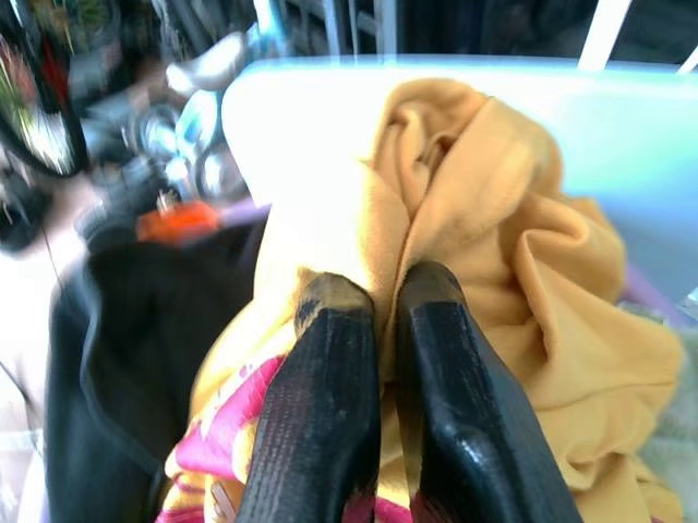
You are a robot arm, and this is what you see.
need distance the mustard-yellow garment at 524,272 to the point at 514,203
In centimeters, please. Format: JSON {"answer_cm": 1.9}
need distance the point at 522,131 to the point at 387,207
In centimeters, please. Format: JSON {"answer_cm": 4.6}
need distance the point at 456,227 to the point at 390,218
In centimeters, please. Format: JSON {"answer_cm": 1.9}
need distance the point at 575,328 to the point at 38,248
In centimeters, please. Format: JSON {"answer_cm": 134.6}
